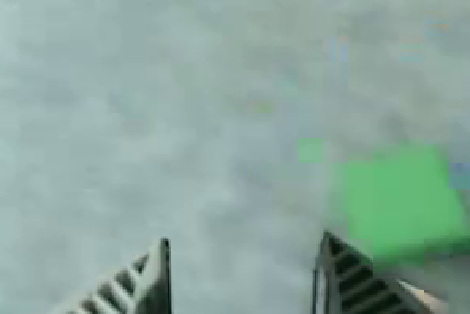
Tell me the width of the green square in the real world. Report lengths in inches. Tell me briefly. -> Just about 1.3 inches.
